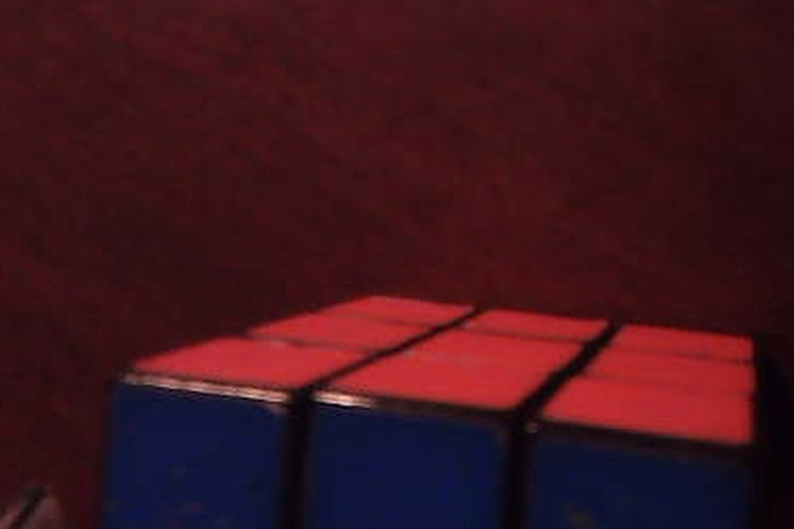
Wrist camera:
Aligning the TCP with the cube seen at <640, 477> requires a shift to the right.
